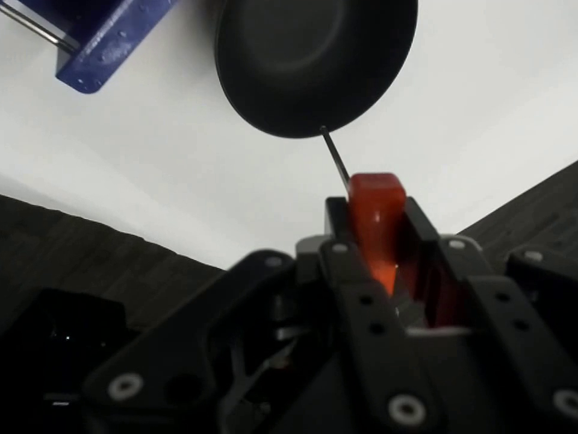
Could you figure out which of pixel column 460, row 103 and pixel column 32, row 226 is farther away?
=> pixel column 32, row 226
Find the depth of pixel column 518, row 166. Measure in millimeters.
=> 588 millimetres
Estimate depth: pixel column 403, row 18. Measure in millimeters.
=> 320 millimetres
More than 890 millimetres between the camera and pixel column 212, row 87? (Y/N)
=> N
Does the camera see pixel column 428, row 159 from a shorter distance than pixel column 169, row 131? (Y/N)
=> N
Distance between pixel column 169, row 131 and pixel column 460, row 103 please
Measure in millimeters.
=> 309 millimetres
Between pixel column 32, row 226 and pixel column 212, row 87, what's the distance (millimeters)?
=> 1152 millimetres
